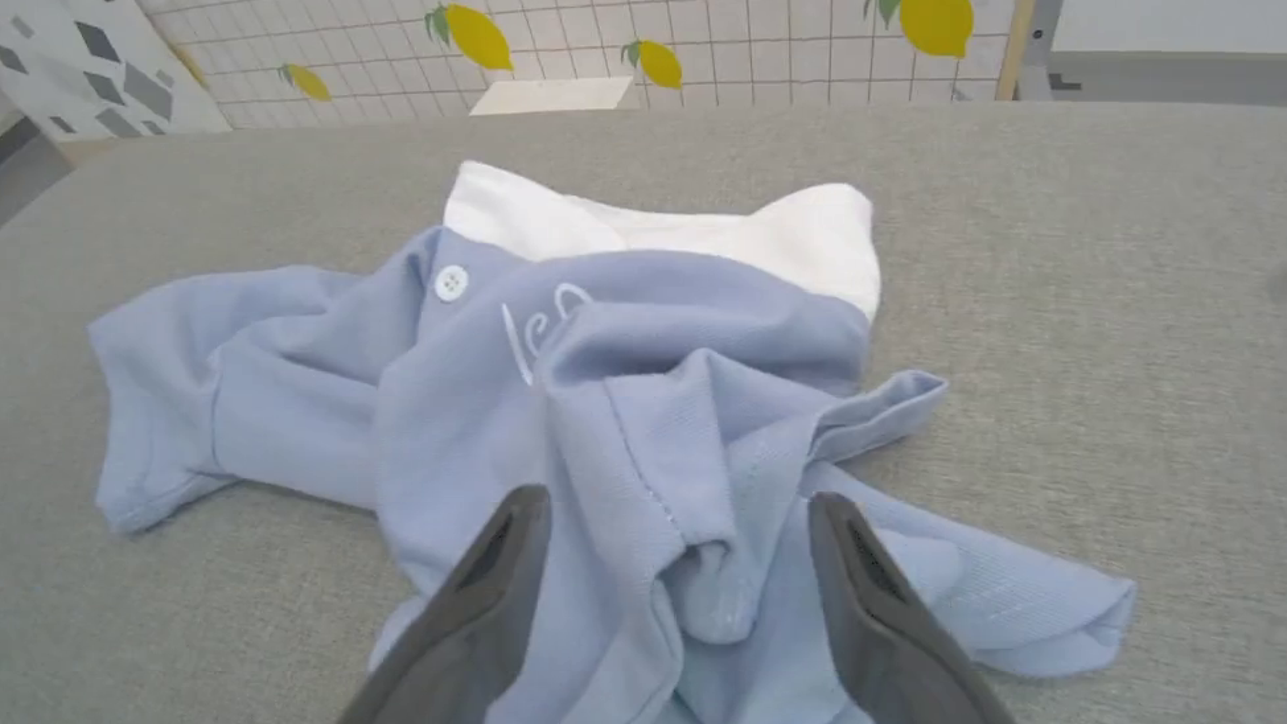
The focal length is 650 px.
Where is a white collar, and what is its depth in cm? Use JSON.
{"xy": [804, 239], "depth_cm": 25.0}
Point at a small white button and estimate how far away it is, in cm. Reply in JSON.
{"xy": [451, 282], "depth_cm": 22.2}
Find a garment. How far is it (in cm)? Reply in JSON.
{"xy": [586, 348], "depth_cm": 17.2}
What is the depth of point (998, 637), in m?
0.155
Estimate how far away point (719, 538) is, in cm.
13.4
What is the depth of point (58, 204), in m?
0.481
